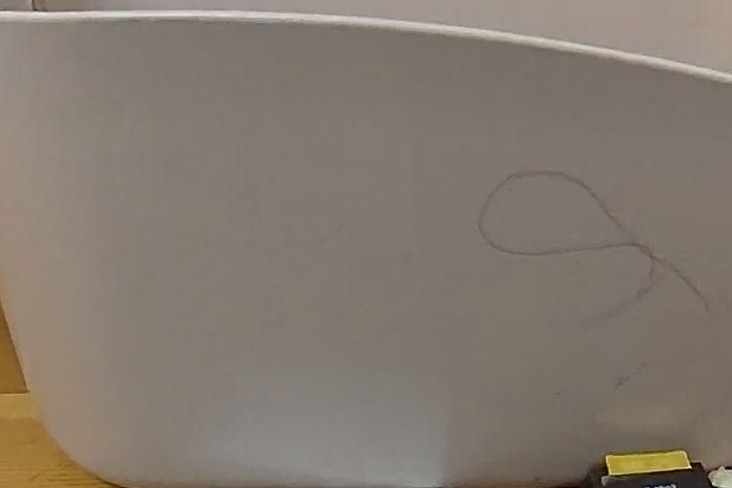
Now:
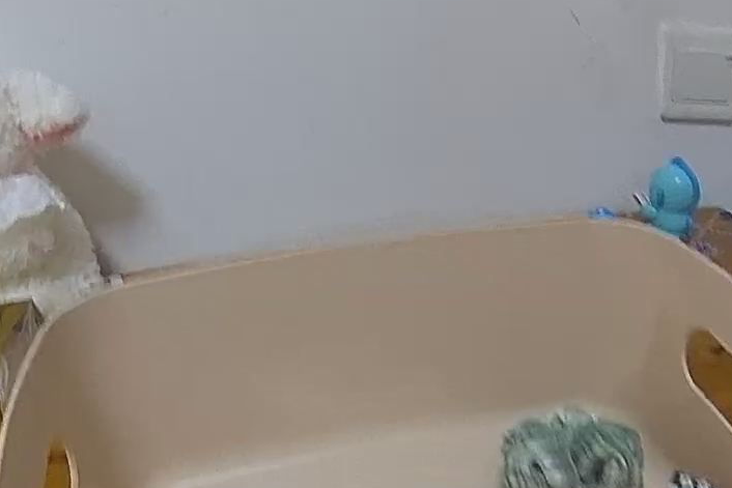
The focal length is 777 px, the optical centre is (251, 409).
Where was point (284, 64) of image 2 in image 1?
out of view
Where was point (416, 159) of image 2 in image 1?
out of view
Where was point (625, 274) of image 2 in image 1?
out of view
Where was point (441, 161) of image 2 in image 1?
out of view
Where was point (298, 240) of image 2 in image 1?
out of view
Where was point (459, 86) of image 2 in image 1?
out of view
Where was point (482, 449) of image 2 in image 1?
hidden
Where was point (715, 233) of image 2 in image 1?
out of view
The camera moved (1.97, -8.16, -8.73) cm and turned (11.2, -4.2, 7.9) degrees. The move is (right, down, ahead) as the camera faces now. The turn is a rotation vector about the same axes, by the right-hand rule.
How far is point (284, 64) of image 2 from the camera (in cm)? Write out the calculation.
In image 1: out of view, so can't triangulate
Estimated depth ≈ 54.7 cm
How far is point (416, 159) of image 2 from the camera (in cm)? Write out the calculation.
In image 1: out of view, so can't triangulate
Estimated depth ≈ 59.8 cm
